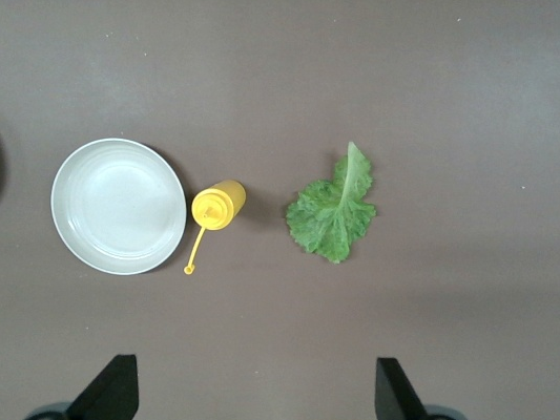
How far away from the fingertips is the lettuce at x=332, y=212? Estimated at 423 mm.
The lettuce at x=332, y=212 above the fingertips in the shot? Yes.
